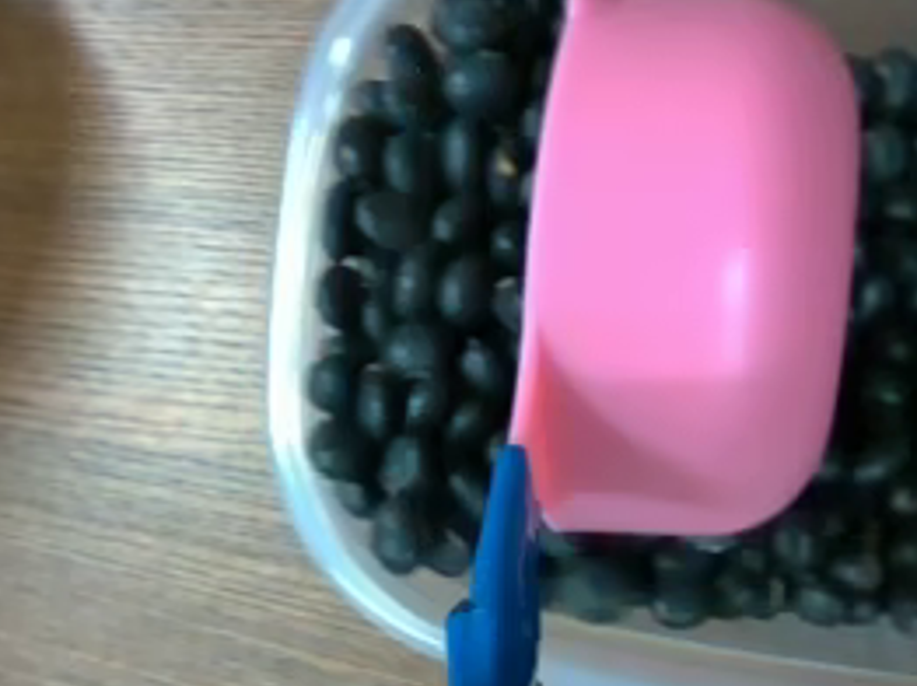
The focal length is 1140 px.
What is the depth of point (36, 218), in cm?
27.2
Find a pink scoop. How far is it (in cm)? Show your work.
Position in the image: (701, 127)
Opposite edges: (531, 248), (849, 276)
Size in pixels = sqrt((849 - 531)**2 + (276 - 248)**2) = 319 px
Physical size ~ 3.9 cm
Distance = focal length * physical size / size in pixels = 1140 * 3.9 / 319 = 13.9 cm
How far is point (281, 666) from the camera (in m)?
0.250
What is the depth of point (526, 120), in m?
0.161
